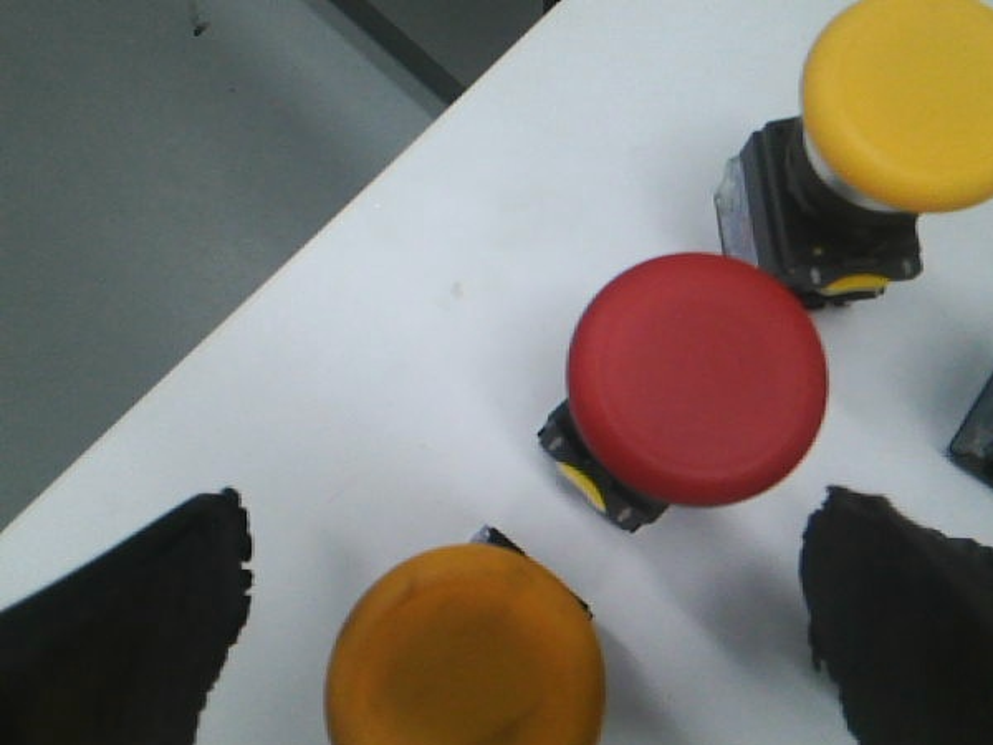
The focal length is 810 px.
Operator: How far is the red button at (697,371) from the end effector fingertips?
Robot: 1.6 inches.
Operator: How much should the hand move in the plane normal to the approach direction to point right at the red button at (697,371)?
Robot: 1.0 inches to the right, then 1.1 inches up.
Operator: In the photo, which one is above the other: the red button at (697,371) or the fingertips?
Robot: The red button at (697,371).
